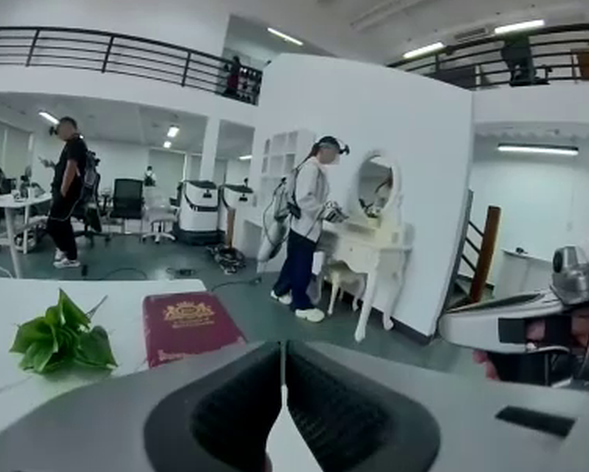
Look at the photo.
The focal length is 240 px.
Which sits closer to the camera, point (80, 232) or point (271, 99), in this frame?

Point (80, 232).

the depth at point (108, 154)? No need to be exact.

~5.7 m.

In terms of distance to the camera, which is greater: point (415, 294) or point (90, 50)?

Point (90, 50).

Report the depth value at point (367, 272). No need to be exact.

~1.8 m.

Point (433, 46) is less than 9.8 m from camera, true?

Yep.

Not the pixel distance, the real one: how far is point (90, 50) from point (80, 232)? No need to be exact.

~3.2 m.

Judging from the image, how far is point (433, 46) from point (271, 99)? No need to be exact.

~5.2 m.

